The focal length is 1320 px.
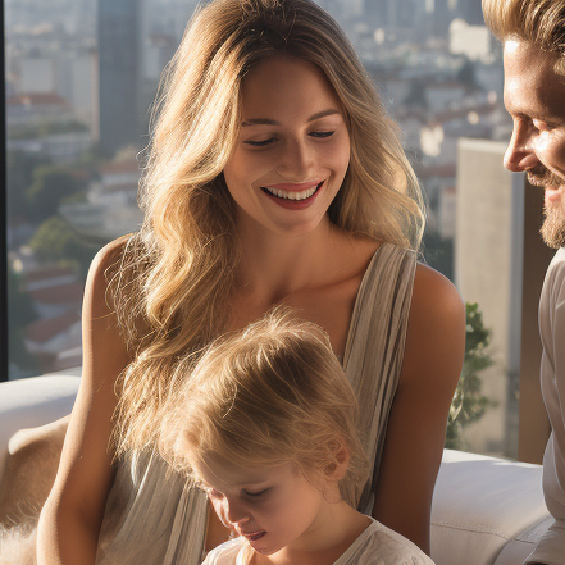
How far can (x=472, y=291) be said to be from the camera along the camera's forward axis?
109 inches

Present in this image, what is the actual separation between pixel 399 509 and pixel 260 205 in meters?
0.45

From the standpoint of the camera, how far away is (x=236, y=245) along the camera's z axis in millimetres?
1959

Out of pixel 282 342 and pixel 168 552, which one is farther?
pixel 168 552

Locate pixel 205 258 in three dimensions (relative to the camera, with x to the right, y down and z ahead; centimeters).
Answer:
(-11, -4, 192)

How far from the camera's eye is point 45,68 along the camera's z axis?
11.3ft

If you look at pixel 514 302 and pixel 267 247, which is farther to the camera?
pixel 514 302

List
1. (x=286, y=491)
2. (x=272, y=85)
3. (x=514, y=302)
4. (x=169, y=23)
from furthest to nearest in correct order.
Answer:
1. (x=169, y=23)
2. (x=514, y=302)
3. (x=272, y=85)
4. (x=286, y=491)

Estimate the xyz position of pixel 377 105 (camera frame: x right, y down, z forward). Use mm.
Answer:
(136, -253, 1897)

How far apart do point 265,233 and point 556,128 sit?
22.7 inches

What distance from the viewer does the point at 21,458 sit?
7.58 feet

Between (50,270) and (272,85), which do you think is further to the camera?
(50,270)

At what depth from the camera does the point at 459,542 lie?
6.50 ft

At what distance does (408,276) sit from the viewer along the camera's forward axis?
73.8 inches

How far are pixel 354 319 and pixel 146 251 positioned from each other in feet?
1.15

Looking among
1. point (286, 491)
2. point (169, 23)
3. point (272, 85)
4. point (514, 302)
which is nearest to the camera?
point (286, 491)

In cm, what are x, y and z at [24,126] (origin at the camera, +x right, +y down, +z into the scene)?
(-68, -41, 349)

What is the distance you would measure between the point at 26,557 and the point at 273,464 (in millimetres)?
728

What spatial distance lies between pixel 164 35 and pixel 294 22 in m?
1.49

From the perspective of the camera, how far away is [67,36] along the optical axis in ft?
11.2

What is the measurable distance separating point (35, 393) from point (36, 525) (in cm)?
45

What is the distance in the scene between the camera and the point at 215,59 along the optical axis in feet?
6.01

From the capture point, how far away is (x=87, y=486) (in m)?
1.96
